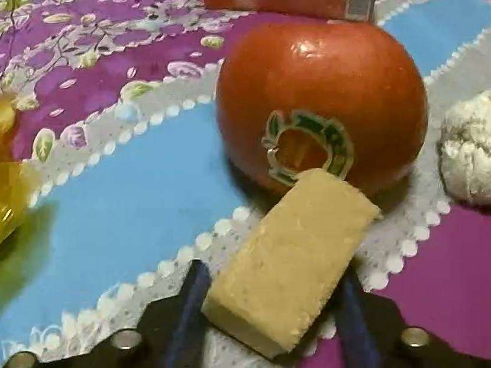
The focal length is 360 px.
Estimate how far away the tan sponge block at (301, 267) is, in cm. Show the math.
Actual size: about 2.6 cm
Edge pixels: (251, 233), (333, 290)
Apparent size = sqrt((333 - 251)^2 + (290 - 233)^2) = 100 px
Depth = focal length * actual size / apparent size = 360 * 2.6 / 100 = 9.4 cm
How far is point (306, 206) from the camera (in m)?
0.100
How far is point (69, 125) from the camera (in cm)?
16.1
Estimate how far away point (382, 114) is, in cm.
11.3
